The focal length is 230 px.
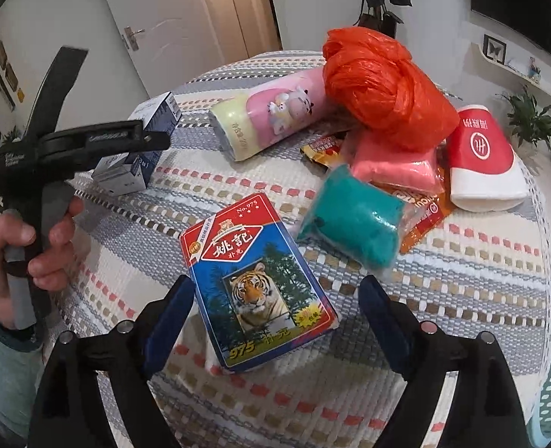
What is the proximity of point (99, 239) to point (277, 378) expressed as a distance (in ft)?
0.605

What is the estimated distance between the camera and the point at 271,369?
4.00 inches

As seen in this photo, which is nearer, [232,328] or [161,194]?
[232,328]

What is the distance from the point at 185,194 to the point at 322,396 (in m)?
0.163

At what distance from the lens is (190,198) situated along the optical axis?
0.549 feet

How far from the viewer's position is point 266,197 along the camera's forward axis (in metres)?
0.149

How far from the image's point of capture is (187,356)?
0.110 metres

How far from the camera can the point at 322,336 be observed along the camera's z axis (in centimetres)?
10.5

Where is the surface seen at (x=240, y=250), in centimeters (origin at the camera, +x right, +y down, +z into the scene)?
(-2.0, 1.5, 13.2)

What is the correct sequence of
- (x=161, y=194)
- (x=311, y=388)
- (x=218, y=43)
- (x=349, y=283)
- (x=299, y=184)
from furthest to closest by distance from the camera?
1. (x=218, y=43)
2. (x=161, y=194)
3. (x=299, y=184)
4. (x=349, y=283)
5. (x=311, y=388)

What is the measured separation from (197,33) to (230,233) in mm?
2258

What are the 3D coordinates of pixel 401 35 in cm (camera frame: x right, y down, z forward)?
(83.9, -124.8, 100.2)

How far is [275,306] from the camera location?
0.372 feet

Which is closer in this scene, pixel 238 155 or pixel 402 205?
pixel 402 205

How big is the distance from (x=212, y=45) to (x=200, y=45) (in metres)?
0.195

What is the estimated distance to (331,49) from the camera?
127 millimetres

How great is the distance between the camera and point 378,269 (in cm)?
11.2

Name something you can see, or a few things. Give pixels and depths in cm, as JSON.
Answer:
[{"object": "blue tiger-print card box", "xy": [256, 280], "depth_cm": 12.2}]
